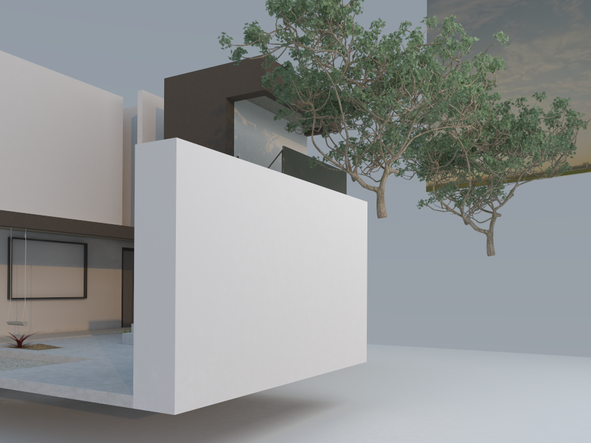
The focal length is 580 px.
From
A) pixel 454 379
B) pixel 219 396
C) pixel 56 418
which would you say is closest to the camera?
pixel 219 396

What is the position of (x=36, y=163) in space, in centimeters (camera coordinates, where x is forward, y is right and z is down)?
(1248, -556, -124)

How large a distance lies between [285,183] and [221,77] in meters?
6.88

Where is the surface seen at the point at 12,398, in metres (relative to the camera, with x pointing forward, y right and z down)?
(8.52, -4.34, 2.70)

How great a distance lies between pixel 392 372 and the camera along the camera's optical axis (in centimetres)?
1167

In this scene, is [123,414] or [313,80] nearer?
[123,414]

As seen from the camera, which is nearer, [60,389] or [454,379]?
[60,389]

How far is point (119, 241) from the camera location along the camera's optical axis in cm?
1437

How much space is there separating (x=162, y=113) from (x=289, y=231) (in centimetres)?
936

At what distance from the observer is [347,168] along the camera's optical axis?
1060 cm

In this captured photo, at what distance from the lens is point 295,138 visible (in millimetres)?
15219

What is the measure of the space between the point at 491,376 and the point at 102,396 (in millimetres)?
8372

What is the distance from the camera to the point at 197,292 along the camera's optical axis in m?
5.10

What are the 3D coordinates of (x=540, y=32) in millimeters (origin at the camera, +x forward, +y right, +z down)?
(20801, 8386, -6417)

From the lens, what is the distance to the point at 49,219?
10356 mm

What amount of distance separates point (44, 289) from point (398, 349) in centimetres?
934

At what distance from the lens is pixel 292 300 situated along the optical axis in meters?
6.56

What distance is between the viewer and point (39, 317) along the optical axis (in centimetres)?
1218

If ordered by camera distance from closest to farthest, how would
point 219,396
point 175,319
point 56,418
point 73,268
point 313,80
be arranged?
point 175,319 → point 219,396 → point 56,418 → point 313,80 → point 73,268

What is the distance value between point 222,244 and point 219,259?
0.50 ft

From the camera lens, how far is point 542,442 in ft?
20.8

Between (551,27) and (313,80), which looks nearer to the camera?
(313,80)

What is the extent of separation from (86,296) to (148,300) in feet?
29.6
